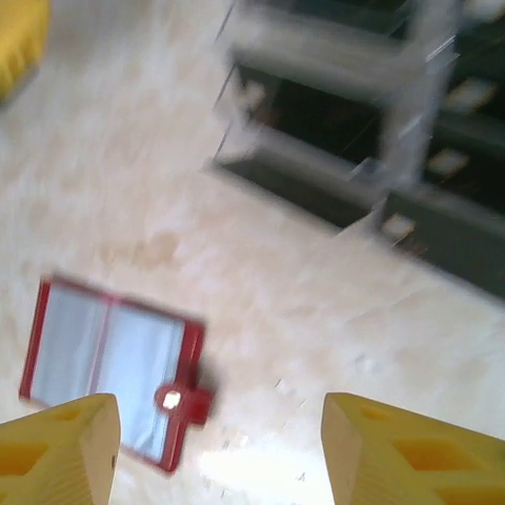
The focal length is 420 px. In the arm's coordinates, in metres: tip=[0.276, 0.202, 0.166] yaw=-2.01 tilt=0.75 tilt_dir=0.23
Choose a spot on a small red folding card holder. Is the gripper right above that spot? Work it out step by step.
Small red folding card holder: at (99, 341)
Spot straight below the gripper: (360, 349)
Error right in the picture ≈ -0.194 m
Error up in the picture ≈ -0.003 m
Picture right, in the arm's axes = (cos(yaw), sin(yaw)) = (cos(-2.01), sin(-2.01)) = (-0.425, -0.905)
Picture up, in the arm's axes = (-sin(yaw), cos(yaw)) = (0.905, -0.425)
Move = error right × picture right + error up × picture up = -0.194 × (-0.425, -0.905) + (-0.003) × (0.905, -0.425) = (0.080, 0.177) m
New position = tip + move = (0.276, 0.202) + (0.080, 0.177) = (0.356, 0.379) m
Length of the move = √(0.080² + 0.177²) = 0.194 m
Lined up (within 0.02 m)? 0.194 ≥ 0.02, so no
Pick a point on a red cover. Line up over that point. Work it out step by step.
Red cover: at (186, 404)
Spot straight below the gripper: (360, 349)
Error right in the picture ≈ -0.102 m
Error up in the picture ≈ -0.037 m
Picture right, in the arm's axes = (cos(yaw), sin(yaw)) = (cos(-2.01), sin(-2.01)) = (-0.425, -0.905)
Picture up, in the arm's axes = (-sin(yaw), cos(yaw)) = (0.905, -0.425)
Move = error right × picture right + error up × picture up = -0.102 × (-0.425, -0.905) + (-0.037) × (0.905, -0.425) = (0.010, 0.108) m
New position = tip + move = (0.276, 0.202) + (0.010, 0.108) = (0.286, 0.310) m
Length of the move = √(0.010² + 0.108²) = 0.108 m
Lined up before the move (within 0.02 m)? 0.108 ≥ 0.02, so no
